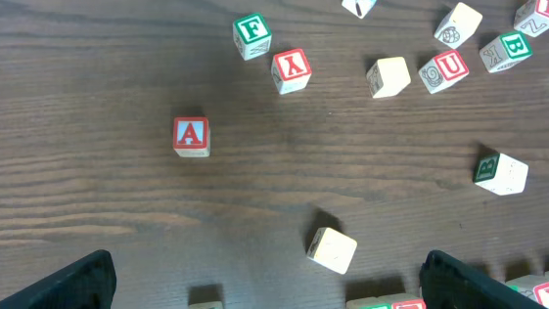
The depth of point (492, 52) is 14.2 inches.
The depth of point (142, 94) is 12.6 inches.
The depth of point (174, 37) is 13.3 inches.
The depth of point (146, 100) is 12.5 inches.
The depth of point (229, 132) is 12.6 inches.
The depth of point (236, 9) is 14.0 inches.
